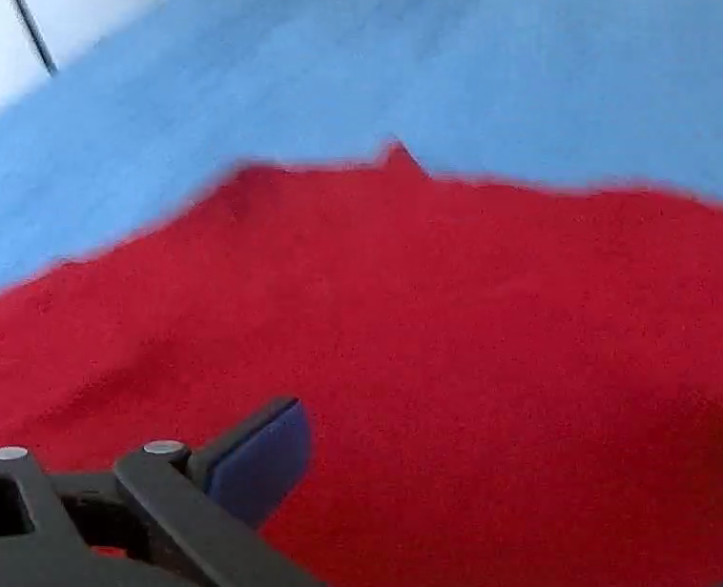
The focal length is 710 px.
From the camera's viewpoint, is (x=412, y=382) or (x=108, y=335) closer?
(x=412, y=382)

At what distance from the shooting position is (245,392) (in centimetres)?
19.1

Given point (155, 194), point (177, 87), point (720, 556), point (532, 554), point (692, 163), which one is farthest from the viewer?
point (177, 87)

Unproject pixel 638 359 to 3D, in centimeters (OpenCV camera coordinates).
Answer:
(6.3, 1.6, 15.3)

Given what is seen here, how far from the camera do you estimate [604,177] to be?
223 millimetres

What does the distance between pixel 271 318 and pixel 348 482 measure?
0.06 meters

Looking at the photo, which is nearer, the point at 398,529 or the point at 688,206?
the point at 398,529

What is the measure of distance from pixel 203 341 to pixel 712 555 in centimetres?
15.7

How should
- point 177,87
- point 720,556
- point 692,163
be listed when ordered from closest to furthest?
1. point 720,556
2. point 692,163
3. point 177,87

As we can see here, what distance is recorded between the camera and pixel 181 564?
0.250 feet

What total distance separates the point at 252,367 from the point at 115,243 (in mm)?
165

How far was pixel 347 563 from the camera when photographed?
0.15 m

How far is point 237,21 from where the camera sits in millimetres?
649

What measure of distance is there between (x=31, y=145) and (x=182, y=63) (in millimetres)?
156

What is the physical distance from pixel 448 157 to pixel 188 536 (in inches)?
8.68

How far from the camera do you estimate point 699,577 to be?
0.345 ft

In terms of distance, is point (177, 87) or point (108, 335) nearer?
point (108, 335)

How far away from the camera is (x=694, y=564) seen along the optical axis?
0.11m

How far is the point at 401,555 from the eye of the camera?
0.485 ft

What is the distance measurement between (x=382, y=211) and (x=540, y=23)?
19.7cm

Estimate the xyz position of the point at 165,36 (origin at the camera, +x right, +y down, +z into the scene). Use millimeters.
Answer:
(-224, -272, 724)

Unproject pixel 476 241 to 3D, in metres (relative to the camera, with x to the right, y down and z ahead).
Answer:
(0.033, -0.015, 0.204)

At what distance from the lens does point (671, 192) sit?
0.644ft
